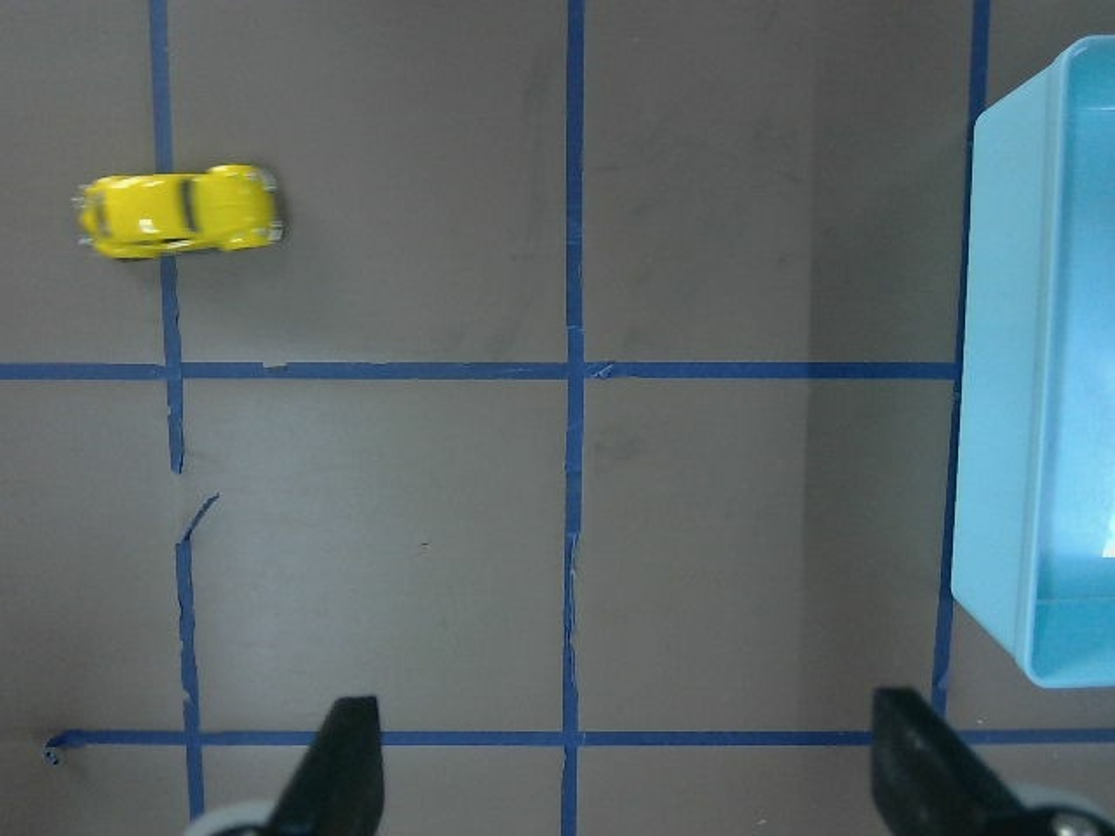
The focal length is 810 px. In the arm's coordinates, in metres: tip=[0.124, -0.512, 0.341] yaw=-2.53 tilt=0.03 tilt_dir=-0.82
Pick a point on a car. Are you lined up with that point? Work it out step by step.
Car: at (133, 216)
Spot straight below the gripper: (585, 475)
Gap right in the image ≈ -0.254 m
Gap up in the image ≈ 0.157 m
Image right, in the arm's axes = (cos(yaw), sin(yaw)) = (cos(-2.53), sin(-2.53)) = (-0.819, -0.574)
Image up, in the arm's axes = (-sin(yaw), cos(yaw)) = (0.574, -0.819)
Move = gap right · image right + gap up · image up = -0.254 · (-0.819, -0.574) + 0.157 · (0.574, -0.819) = (0.298, 0.017) m
Goal = tip + move = (0.124, -0.512) + (0.298, 0.017) = (0.422, -0.495) m
Length of the move = √(0.298² + 0.017²) = 0.298 m
Lined up (within 0.02 m)? 0.298 ≥ 0.02, so no
